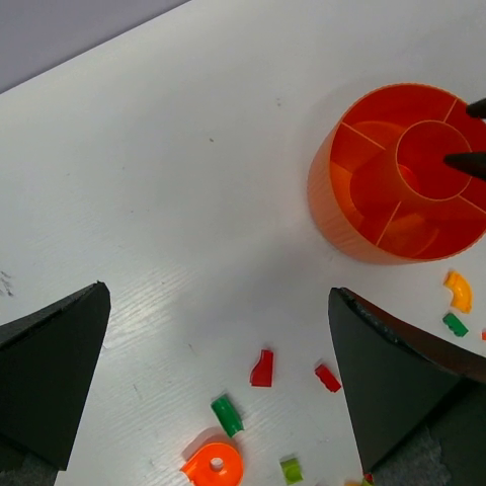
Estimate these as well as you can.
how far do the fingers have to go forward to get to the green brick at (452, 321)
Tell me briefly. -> Something like 11.5 cm.
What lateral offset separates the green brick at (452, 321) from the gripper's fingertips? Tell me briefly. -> Something like 22.5 cm right.
